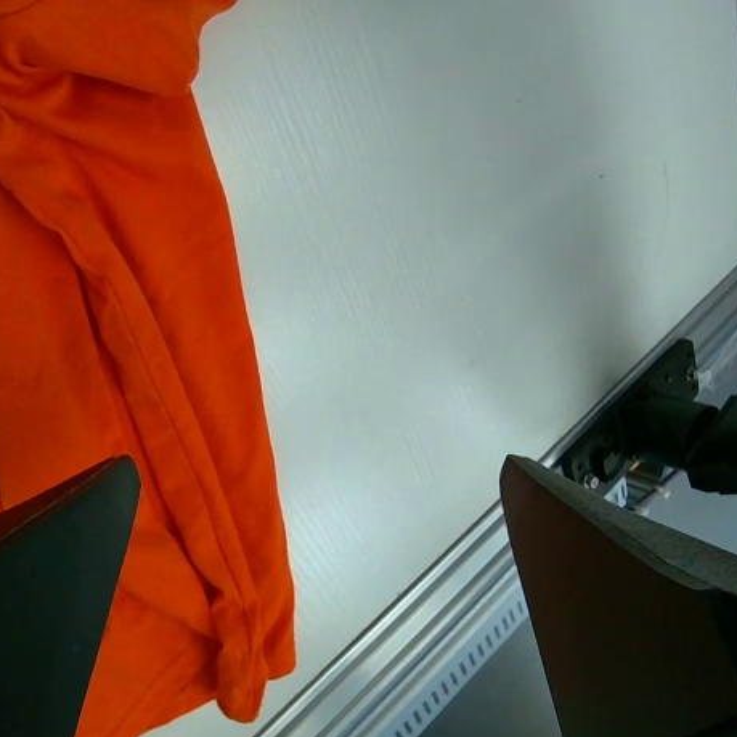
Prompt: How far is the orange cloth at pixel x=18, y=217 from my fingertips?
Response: That's about 19.4 cm.

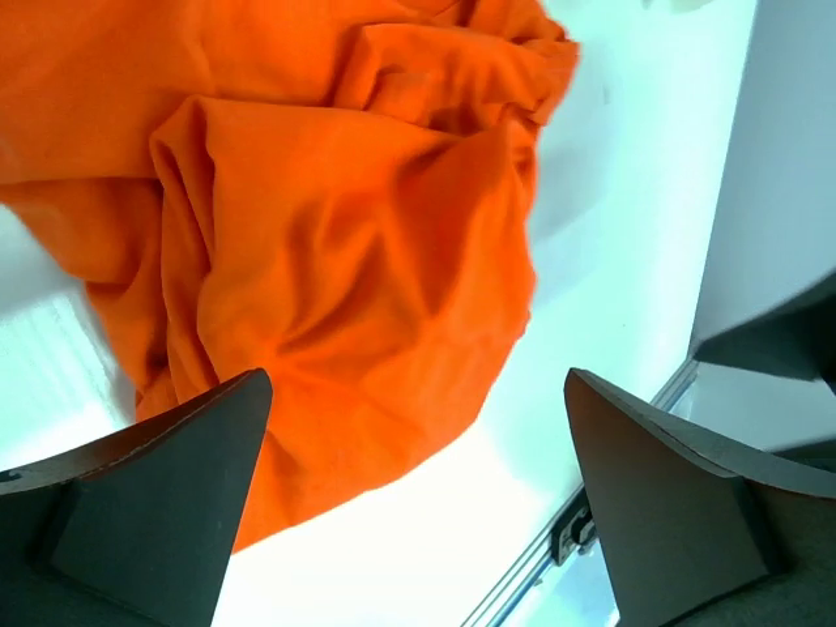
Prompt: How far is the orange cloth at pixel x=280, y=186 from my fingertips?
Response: That's about 6.9 cm.

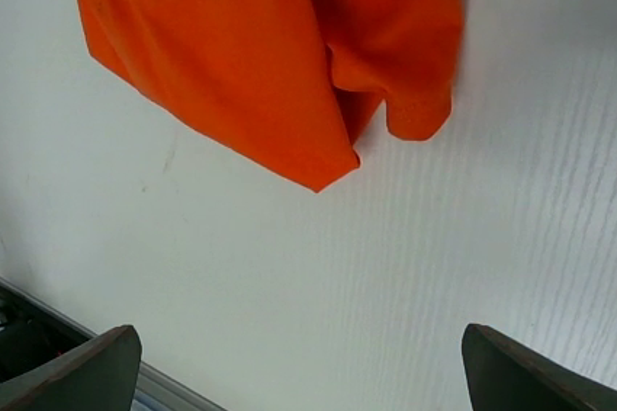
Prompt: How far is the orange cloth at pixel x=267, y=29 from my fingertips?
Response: That's about 14.3 cm.

